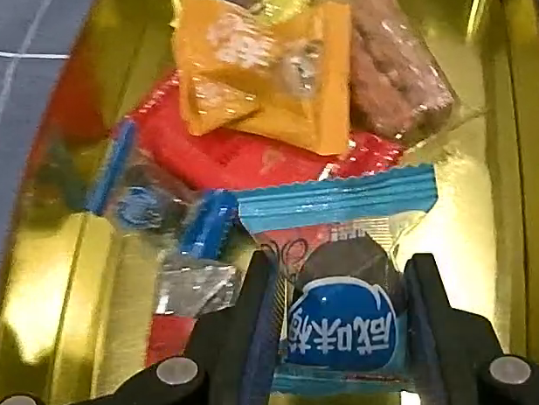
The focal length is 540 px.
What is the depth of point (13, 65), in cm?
24.2
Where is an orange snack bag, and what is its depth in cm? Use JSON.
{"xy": [281, 80], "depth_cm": 19.0}
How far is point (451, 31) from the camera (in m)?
0.250
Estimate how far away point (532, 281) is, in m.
0.179
